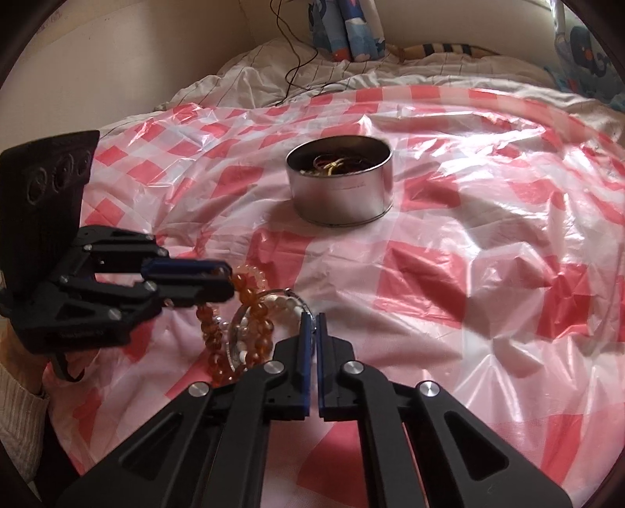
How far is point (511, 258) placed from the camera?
116mm

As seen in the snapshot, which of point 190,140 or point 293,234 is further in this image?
point 190,140

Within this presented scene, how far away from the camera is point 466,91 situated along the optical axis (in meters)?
0.285

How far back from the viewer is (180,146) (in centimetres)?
38.7

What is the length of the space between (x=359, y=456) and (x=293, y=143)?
31.7 centimetres

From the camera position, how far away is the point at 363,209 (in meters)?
0.189

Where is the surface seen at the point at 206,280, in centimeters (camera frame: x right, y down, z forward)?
(-6.1, 1.0, 12.7)

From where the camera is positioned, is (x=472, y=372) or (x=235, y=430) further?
(x=472, y=372)

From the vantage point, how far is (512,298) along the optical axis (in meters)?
0.105

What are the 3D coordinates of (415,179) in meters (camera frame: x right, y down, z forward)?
(0.103, -0.084, 0.216)

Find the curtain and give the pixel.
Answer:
(344, 27)

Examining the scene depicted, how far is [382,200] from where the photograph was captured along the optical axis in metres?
0.193

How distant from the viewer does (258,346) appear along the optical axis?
0.131 meters

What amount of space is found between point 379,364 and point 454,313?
0.053 m

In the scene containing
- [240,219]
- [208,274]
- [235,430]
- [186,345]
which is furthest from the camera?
[240,219]

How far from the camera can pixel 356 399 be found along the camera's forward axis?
6.8cm

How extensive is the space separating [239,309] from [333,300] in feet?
0.197

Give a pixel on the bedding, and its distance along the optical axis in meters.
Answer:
[273, 66], 0.562 meters

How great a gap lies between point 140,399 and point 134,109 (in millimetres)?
836
